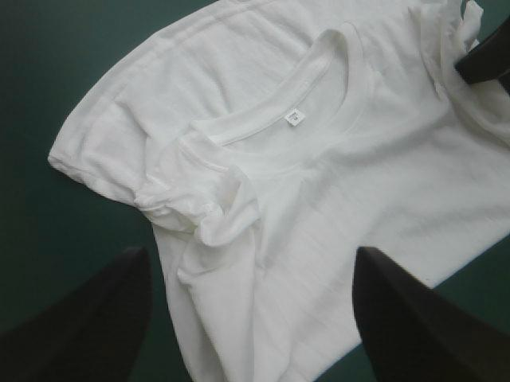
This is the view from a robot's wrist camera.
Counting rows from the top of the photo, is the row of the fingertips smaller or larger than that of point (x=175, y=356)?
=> smaller
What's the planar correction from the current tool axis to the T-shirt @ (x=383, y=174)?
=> right: 12.3 cm; down: 6.0 cm
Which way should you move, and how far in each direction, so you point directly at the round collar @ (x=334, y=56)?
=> right: 8.1 cm; up: 4.0 cm
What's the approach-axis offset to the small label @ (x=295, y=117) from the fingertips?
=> 26.0 cm
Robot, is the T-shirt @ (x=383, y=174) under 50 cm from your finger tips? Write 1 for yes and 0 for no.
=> 1
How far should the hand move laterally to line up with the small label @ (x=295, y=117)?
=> right: 4.1 cm
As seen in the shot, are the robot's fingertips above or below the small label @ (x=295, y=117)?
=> below
